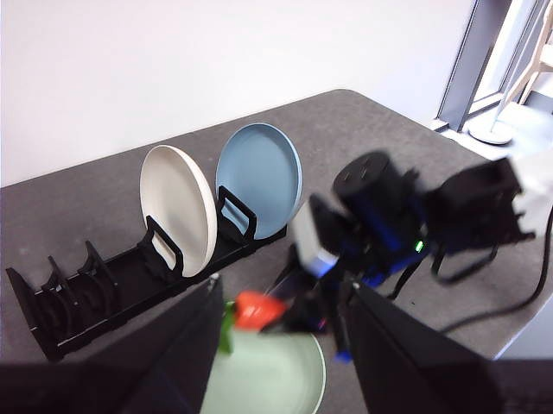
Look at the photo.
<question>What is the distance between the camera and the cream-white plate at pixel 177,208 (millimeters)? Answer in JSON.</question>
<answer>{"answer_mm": 627}</answer>
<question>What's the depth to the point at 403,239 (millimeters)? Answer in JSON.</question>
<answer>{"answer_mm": 356}</answer>
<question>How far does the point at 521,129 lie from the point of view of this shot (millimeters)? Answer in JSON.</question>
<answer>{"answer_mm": 2796}</answer>
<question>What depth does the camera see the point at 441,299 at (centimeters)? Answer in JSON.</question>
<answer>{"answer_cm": 63.6}</answer>
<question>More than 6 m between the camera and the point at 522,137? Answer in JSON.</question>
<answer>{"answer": false}</answer>
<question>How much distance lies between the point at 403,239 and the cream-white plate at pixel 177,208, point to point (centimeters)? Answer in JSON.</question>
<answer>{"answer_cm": 38.9}</answer>
